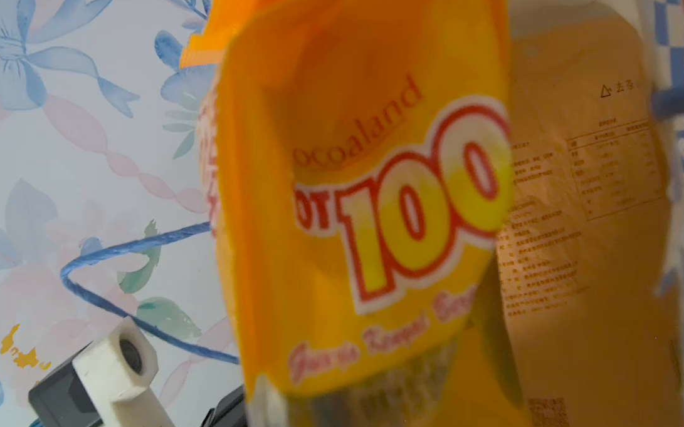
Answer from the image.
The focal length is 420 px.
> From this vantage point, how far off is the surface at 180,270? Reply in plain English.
Around 55.0 centimetres.
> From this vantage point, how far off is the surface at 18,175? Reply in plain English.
Around 44.8 centimetres.
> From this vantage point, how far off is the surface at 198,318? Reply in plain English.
Around 56.0 centimetres.
